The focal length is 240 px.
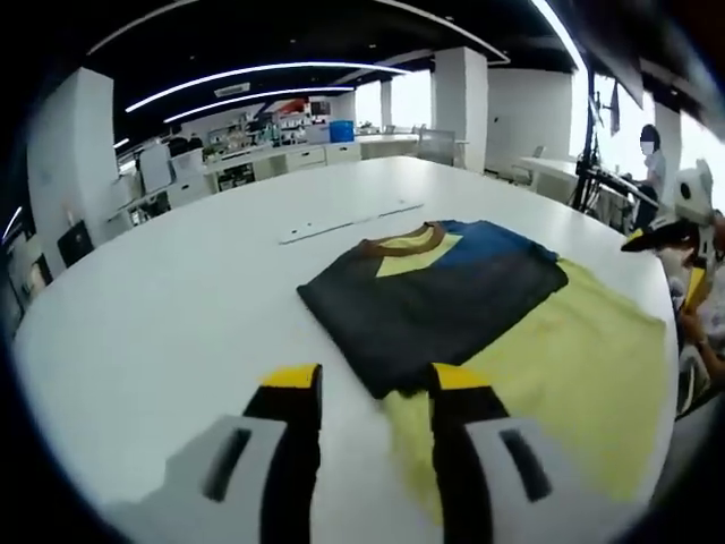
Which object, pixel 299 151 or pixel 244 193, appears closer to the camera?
pixel 244 193

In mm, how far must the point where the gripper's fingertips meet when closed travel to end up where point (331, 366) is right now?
67

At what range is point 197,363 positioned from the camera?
166 mm

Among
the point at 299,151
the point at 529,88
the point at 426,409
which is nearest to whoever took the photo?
the point at 426,409

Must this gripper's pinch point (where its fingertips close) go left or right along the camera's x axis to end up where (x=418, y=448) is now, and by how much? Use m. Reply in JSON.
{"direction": "right", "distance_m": 0.031}

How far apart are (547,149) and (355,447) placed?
5176mm

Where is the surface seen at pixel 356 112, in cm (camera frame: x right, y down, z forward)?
(-51.1, -464.3, 616.2)

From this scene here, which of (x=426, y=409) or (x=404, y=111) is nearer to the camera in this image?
(x=426, y=409)

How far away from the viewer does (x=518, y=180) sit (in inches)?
99.84

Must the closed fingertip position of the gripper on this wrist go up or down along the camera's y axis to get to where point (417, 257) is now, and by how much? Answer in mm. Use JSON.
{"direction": "up", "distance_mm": 61}

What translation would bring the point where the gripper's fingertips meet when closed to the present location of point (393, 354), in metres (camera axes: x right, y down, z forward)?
(0.018, 0.015, 0.045)

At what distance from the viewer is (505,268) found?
0.27 m

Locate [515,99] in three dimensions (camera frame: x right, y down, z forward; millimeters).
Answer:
(2918, -3410, 3320)

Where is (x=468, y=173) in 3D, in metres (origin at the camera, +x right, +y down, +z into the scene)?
(0.347, -0.336, 0.776)

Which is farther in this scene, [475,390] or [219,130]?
[219,130]

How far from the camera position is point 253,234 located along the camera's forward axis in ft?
1.29

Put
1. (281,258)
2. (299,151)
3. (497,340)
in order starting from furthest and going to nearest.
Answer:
1. (299,151)
2. (281,258)
3. (497,340)

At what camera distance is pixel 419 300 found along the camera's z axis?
231 millimetres

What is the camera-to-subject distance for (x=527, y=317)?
8.04 inches

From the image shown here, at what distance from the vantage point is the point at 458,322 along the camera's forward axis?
20.3 cm

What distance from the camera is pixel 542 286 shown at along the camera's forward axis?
0.24 m

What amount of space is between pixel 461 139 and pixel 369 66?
3023mm

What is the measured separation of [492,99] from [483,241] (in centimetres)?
549.0

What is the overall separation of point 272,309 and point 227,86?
6.44m

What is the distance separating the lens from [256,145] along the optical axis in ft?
14.84

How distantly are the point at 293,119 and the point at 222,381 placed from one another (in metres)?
6.29

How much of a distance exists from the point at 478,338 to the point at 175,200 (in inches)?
90.82
